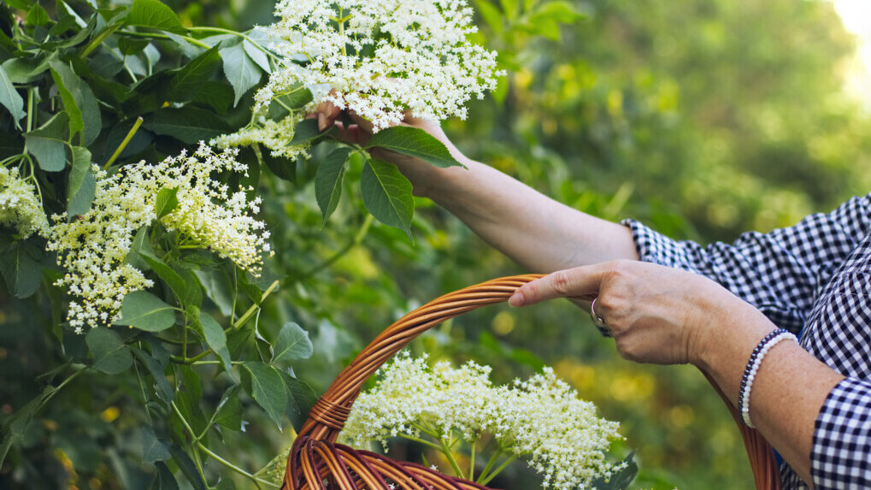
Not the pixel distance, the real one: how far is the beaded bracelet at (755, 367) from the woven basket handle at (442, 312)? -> That's roughly 0.220 m.
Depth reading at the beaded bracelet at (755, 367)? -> Close to 0.591 m.
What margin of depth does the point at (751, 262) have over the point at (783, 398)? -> 0.248 m more distance.
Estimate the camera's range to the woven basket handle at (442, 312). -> It's roughly 0.657 m from the lens.
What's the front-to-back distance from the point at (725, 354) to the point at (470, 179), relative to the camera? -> The point at (470, 179) sits 0.190 m further back.
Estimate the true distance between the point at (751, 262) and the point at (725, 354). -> About 0.238 m, straight-line.
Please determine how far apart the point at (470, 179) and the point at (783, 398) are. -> About 0.337 m.
